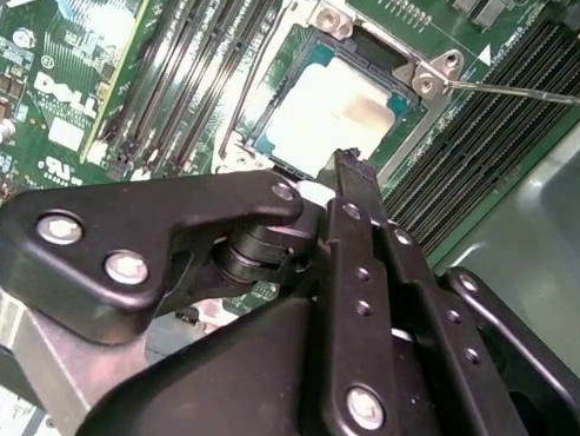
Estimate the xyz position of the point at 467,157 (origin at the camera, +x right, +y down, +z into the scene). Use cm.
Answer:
(7.8, -2.7, 20.0)

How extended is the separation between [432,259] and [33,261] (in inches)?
7.92

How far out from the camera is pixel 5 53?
0.190 m

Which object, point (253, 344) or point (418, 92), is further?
point (418, 92)

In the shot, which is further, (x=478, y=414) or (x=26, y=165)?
(x=26, y=165)

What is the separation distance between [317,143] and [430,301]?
11.1cm

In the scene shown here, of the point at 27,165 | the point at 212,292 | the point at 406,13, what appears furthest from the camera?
the point at 27,165

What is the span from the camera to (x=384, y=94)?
0.603ft

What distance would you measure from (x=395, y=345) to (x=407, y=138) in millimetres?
127

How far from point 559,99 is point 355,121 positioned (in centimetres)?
7.8

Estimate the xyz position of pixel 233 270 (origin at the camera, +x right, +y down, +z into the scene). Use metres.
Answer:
(-0.013, 0.012, 0.113)

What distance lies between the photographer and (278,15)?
0.175 meters

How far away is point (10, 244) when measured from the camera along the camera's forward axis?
0.226 feet

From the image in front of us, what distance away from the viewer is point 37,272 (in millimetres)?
68

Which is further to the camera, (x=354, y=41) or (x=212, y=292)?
(x=354, y=41)

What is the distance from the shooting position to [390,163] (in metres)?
0.207

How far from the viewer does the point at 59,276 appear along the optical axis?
67 mm

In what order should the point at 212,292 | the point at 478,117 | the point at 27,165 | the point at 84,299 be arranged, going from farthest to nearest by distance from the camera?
the point at 27,165
the point at 478,117
the point at 212,292
the point at 84,299

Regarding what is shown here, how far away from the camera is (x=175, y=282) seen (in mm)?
99

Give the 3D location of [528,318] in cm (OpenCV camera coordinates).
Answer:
(9.2, 3.9, 17.5)

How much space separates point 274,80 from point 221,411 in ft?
0.491

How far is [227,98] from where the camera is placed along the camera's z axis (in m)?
0.193

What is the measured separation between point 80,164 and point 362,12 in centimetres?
14.2
